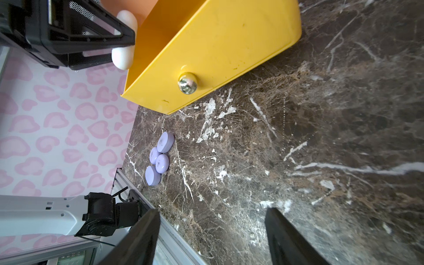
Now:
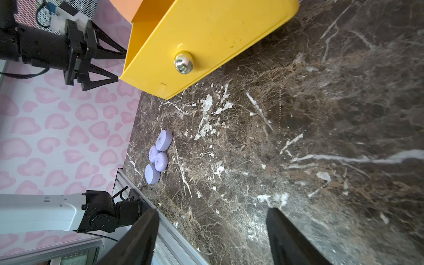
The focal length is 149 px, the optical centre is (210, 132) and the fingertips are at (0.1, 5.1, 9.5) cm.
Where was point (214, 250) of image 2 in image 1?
[216, 254]
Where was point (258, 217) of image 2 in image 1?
[261, 223]
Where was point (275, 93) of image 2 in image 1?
[279, 100]
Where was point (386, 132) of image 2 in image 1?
[390, 144]
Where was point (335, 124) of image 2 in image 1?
[339, 133]
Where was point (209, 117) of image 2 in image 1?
[212, 121]
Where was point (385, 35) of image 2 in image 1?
[390, 48]
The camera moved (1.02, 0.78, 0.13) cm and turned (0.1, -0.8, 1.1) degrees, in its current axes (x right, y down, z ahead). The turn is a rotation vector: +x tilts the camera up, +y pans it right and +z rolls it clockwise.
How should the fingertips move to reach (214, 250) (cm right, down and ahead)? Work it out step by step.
Match in image 1: (216, 254)
Lens distortion: small
Without the rotation = (216, 254) rotated by (-0.1, 0.8, -1.1) degrees = (220, 254)
Parallax in x = 220 - 214 = 6 px, too small to triangulate
Depth by eye: about 25.6 cm
Right of the camera: about 0.7 cm
Down from the camera: about 18.9 cm
From the fingertips = (right, down, depth) - fingertips = (0.7, 18.9, 25.6) - (0.1, 5.1, 9.5) = (0.6, 13.8, 16.1) cm
Would closing now pinch that exact spot? no
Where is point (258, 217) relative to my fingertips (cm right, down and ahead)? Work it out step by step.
Match in image 1: (261, 223)
Lens distortion: small
Without the rotation = (261, 223) rotated by (-0.1, 0.8, -1.1) degrees = (265, 223)
Parallax in x = 265 - 258 = 7 px, too small to triangulate
Depth by eye: about 21.5 cm
Right of the camera: about 7.1 cm
Down from the camera: about 11.4 cm
From the fingertips = (right, down, depth) - fingertips = (7.1, 11.4, 21.5) - (0.1, 5.1, 9.5) = (7.0, 6.3, 12.0) cm
Would closing now pinch that exact spot? no
